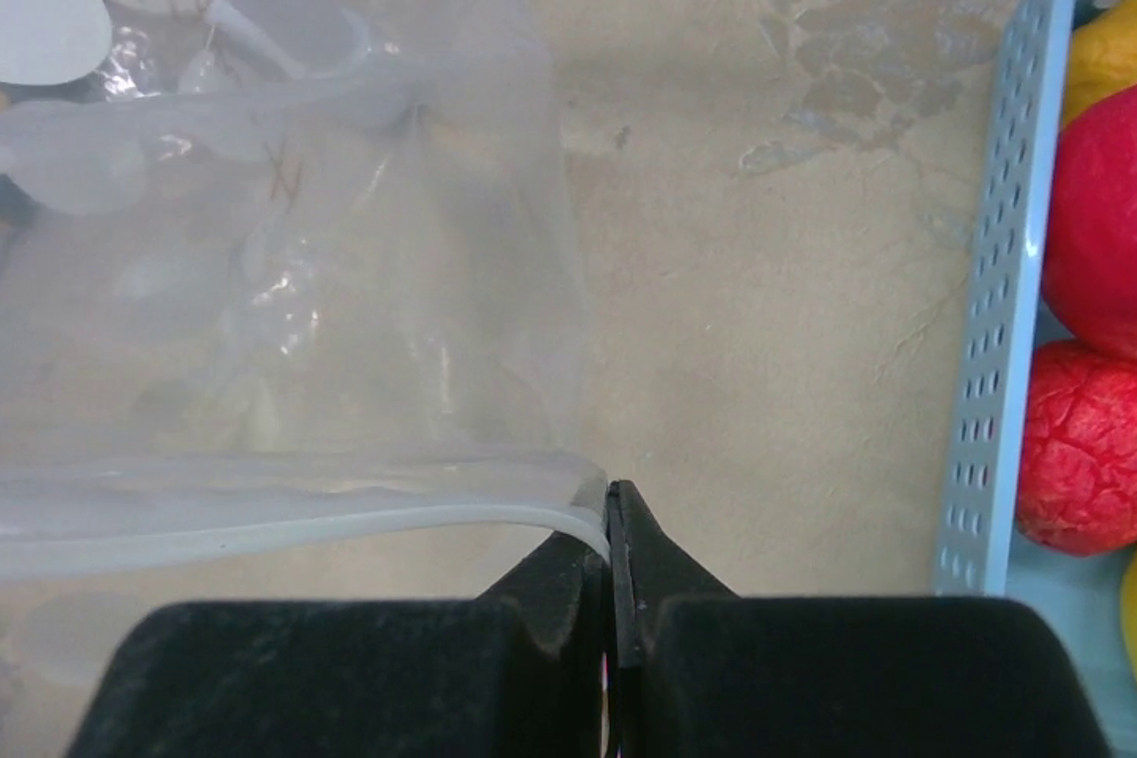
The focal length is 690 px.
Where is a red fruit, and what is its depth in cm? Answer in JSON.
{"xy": [1123, 441], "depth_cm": 19.8}
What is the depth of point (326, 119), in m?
0.305
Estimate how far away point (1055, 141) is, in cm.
19.0
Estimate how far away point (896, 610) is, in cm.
3.4
